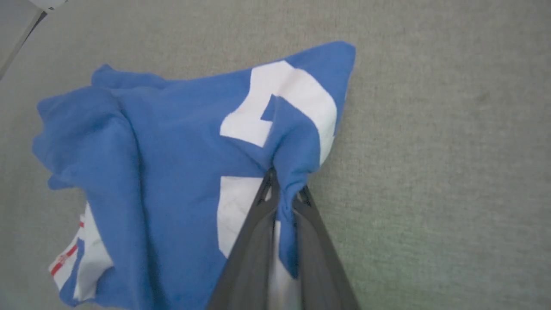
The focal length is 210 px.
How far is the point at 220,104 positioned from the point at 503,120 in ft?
0.528

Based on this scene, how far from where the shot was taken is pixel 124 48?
22.8cm

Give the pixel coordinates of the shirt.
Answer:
(172, 163)

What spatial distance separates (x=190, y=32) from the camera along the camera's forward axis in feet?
0.664

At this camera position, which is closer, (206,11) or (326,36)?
(326,36)

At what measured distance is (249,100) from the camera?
133 millimetres

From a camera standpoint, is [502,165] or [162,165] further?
[162,165]

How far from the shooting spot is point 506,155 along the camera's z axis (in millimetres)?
103

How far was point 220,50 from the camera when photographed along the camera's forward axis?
0.182 meters

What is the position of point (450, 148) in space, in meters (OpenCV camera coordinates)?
(0.092, -0.003, 0.112)

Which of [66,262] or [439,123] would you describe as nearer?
[439,123]

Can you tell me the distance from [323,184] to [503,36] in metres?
0.141

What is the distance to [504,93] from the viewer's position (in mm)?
111

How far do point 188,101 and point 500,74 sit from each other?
191mm

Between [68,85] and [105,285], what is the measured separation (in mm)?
240

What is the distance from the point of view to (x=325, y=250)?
6.2 centimetres

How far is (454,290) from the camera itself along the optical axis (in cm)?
9.7

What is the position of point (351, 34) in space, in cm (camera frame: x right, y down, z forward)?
(5.3, -8.6, 15.1)
